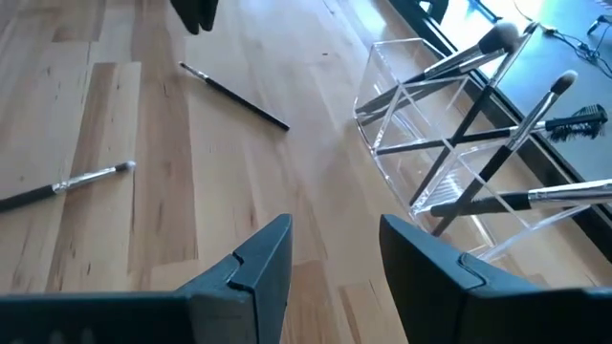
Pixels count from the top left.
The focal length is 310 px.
Q1. How close are the fingertips to the thin dark-handled makeup brush at pixel (43,192), distance-wise? Round it.
A1. That's about 23 cm.

